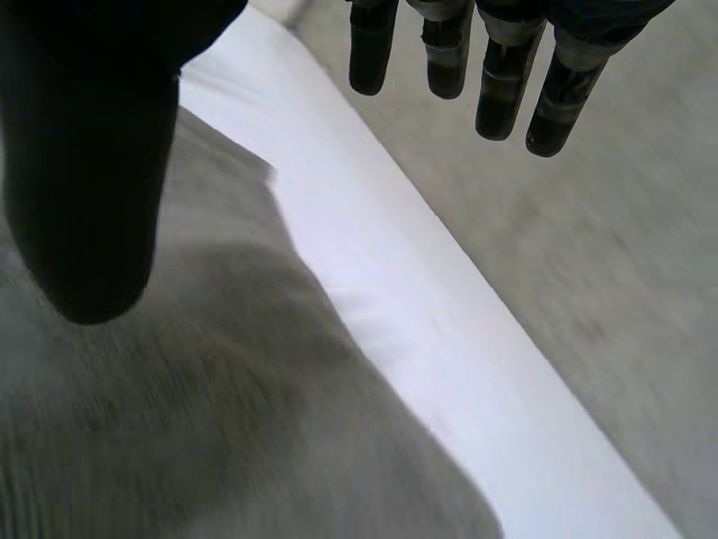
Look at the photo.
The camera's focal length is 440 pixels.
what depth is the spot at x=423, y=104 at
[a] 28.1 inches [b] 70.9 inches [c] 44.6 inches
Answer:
[a]
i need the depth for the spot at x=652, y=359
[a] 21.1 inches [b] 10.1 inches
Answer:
[a]
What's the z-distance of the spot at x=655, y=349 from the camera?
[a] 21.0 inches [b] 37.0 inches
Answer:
[a]
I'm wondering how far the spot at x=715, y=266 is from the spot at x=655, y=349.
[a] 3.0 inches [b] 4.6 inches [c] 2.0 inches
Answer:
[b]
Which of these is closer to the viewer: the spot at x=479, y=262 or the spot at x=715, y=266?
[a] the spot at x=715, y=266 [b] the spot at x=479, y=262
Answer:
[a]
